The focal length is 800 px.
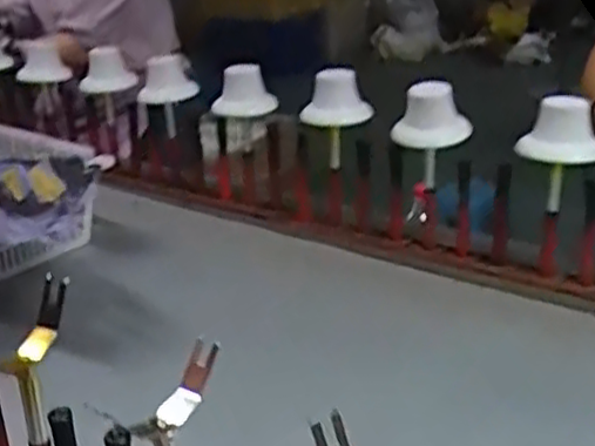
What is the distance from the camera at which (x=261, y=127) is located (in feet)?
4.380

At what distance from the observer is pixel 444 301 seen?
104.8 cm

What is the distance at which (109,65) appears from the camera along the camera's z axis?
160.4 centimetres

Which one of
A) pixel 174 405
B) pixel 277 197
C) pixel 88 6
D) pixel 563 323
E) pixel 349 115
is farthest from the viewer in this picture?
pixel 88 6

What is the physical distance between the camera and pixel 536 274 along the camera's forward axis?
3.629ft

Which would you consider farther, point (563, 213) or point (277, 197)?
point (277, 197)

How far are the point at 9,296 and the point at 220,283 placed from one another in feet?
1.084

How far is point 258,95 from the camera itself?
1.304 meters

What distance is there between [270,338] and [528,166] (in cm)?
39.3

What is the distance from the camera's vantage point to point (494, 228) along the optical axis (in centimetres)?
111.6

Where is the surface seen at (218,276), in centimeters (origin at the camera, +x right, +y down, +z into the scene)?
(-10.8, 7.4, 110.1)

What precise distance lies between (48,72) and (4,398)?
130.9 cm

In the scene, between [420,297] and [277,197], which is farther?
[277,197]

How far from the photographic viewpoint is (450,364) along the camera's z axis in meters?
1.005

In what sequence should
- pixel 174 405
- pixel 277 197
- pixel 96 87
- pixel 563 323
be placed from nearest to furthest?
pixel 174 405 → pixel 563 323 → pixel 277 197 → pixel 96 87

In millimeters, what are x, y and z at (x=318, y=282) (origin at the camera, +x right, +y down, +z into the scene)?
(28, 80, 1082)

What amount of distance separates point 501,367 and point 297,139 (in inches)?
19.25

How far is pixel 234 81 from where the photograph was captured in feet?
4.263

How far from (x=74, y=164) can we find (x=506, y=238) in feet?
1.933

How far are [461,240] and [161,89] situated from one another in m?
0.617

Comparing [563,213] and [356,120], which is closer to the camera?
[563,213]

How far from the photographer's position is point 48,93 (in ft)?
5.938

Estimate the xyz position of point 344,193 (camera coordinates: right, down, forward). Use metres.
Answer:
(0.072, -0.046, 1.234)
